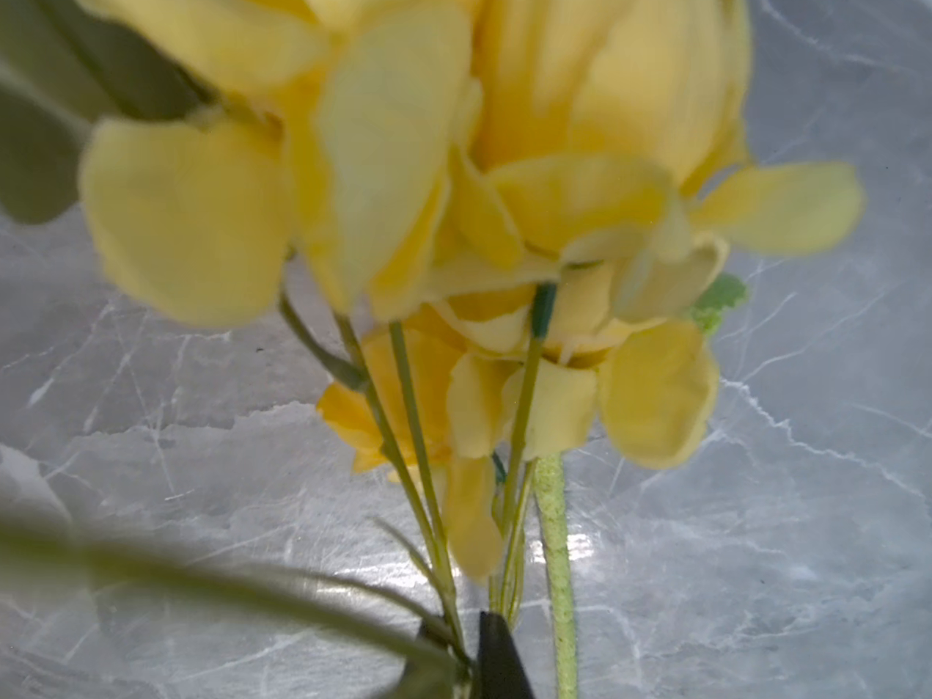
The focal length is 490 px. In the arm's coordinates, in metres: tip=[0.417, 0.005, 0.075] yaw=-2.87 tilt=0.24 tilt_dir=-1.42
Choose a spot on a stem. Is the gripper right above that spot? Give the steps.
Stem: at (549, 485)
Where the gripper would land: (461, 484)
Gap right in the picture ≈ 0.027 m
Gap up in the picture ≈ 0.001 m
Picture right, in the arm's axes = (cos(yaw), sin(yaw)) = (cos(-2.87), sin(-2.87)) = (-0.963, -0.268)
Picture up, in the arm's axes = (-sin(yaw), cos(yaw)) = (0.268, -0.963)
Move = gap right · picture right + gap up · picture up = 0.027 · (-0.963, -0.268) + 0.001 · (0.268, -0.963) = (-0.026, -0.008) m
Target = tip + move = (0.417, 0.005) + (-0.026, -0.008) = (0.391, -0.003) m
Distance to move = √((-0.026)² + (-0.008)²) = 0.027 m
Lined up (within 0.02 m)? 0.027 ≥ 0.02, so no
